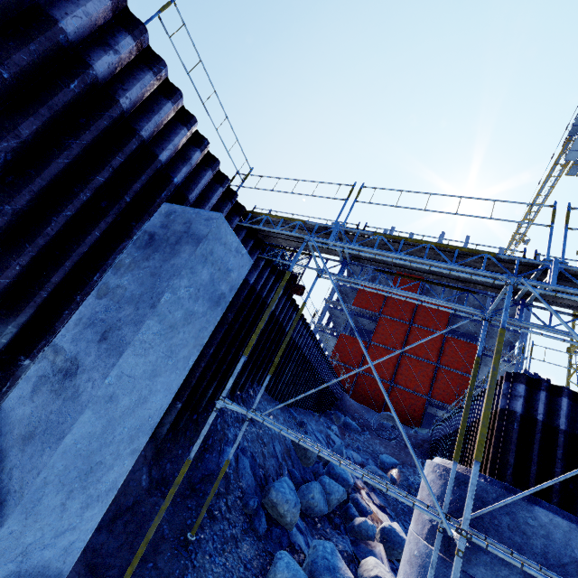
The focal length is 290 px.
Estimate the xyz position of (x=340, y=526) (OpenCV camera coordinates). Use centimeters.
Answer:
(181, 826, 1007)

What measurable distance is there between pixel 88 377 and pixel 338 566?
25.1 ft

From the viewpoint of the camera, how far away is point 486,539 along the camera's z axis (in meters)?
4.57

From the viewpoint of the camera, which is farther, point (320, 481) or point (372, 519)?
point (372, 519)

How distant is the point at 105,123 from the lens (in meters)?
4.50

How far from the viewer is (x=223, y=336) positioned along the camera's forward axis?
8.81 meters

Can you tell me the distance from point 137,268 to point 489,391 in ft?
16.0

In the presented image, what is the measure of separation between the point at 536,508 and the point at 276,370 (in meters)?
9.04

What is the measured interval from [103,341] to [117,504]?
21.1 feet

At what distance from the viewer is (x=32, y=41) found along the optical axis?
3594 mm

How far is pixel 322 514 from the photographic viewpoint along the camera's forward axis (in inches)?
391

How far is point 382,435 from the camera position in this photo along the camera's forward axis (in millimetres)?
23500

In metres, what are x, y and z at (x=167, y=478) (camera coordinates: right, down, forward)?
(-2.95, 4.60, 7.02)

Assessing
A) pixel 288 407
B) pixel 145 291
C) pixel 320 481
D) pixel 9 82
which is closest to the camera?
pixel 145 291

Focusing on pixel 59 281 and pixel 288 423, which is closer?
pixel 59 281

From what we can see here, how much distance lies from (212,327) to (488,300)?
43.8 m

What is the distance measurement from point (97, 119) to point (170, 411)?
6.61 m

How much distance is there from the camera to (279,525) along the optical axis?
7.78 meters

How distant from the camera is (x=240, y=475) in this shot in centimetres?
806

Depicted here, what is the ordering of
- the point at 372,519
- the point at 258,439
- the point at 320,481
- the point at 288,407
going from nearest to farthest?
the point at 258,439 < the point at 320,481 < the point at 372,519 < the point at 288,407

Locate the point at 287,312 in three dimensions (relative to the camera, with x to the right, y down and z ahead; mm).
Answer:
(-57, 970, 12172)

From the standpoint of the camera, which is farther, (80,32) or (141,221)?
(141,221)

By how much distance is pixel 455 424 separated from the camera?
1523cm
